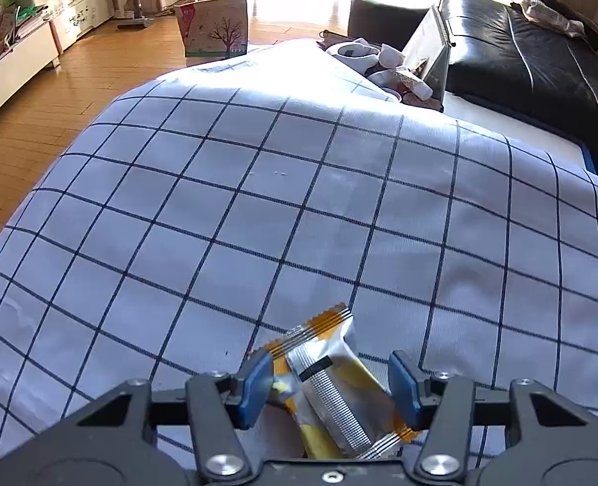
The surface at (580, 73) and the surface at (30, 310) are 143.6 centimeters apart.
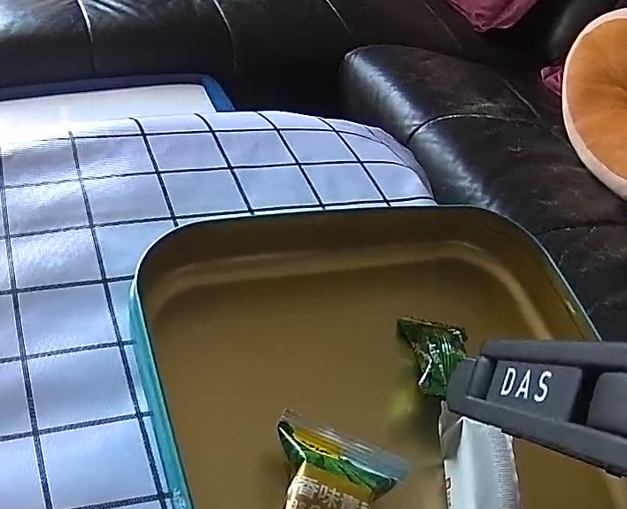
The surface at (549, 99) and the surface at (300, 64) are 48.7 centimeters apart.
